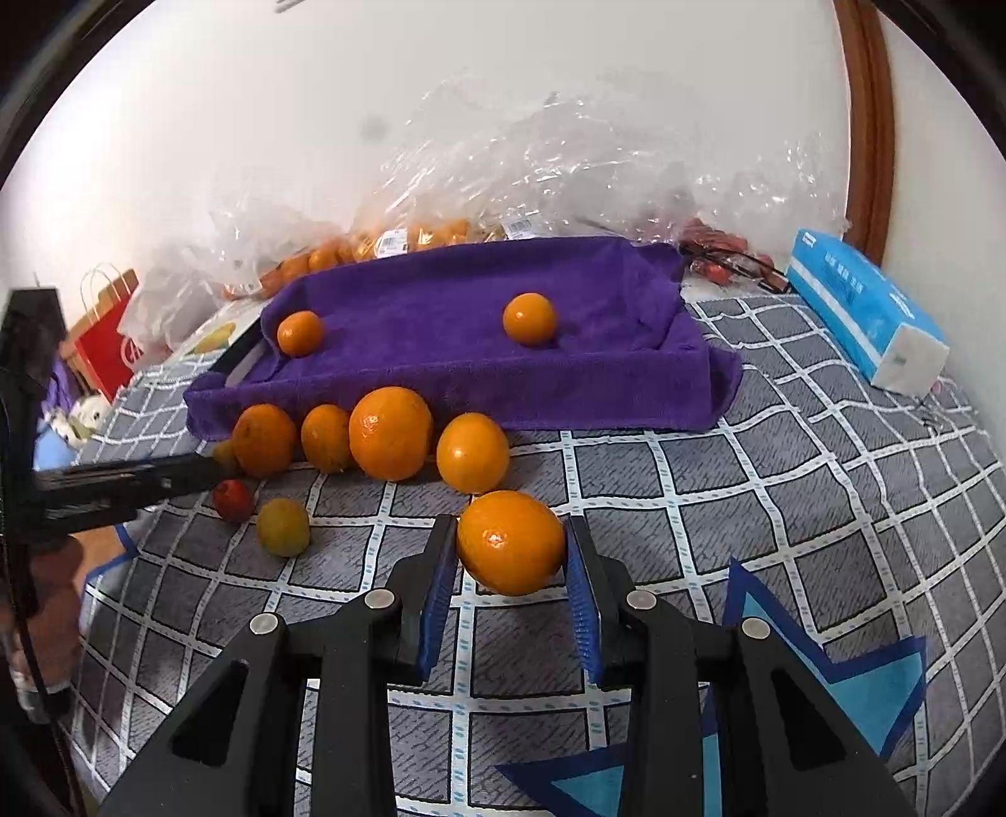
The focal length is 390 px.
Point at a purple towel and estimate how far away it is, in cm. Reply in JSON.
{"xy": [417, 322], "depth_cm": 29.1}
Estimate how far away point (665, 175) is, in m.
0.277
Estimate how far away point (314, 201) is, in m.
0.464
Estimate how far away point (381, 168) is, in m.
0.379
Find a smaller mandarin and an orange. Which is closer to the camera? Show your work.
Smaller mandarin: pixel (529, 316), depth ≈ 22.9 cm
Orange: pixel (511, 543), depth ≈ 10.1 cm
Depths: 10.1 < 22.9
Closer to the camera: orange
